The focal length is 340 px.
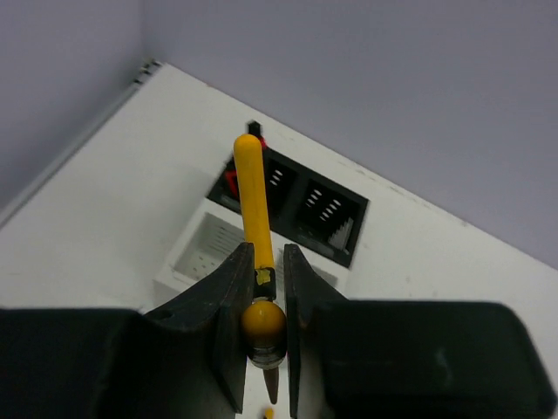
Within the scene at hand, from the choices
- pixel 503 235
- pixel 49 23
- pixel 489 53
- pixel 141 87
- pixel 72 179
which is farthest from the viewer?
pixel 503 235

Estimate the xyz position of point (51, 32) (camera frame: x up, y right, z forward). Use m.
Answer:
(0.217, -0.277, 0.404)

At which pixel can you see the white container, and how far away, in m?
[205,253], 0.460 m

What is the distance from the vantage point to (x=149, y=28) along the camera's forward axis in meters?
0.583

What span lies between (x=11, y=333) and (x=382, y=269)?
57.2 centimetres

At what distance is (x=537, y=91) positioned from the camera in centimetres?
44.4

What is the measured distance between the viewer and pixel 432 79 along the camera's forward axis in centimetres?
48.1

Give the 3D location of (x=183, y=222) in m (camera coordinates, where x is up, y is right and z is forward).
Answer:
(-0.012, -0.142, 0.496)

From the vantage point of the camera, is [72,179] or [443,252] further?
[443,252]

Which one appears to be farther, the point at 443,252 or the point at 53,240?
the point at 443,252

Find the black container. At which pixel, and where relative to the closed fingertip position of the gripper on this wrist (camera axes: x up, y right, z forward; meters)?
(314, 210), offset (0.021, 0.053, 0.340)

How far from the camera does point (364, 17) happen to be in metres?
0.449

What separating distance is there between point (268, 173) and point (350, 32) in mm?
230

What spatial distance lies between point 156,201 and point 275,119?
27.6 cm

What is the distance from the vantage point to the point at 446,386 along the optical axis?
0.029 meters

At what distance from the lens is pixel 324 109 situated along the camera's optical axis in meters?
0.588

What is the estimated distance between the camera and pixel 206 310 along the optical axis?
0.078m

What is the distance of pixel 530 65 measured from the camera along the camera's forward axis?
42.5 centimetres

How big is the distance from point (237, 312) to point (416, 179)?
2.000 ft
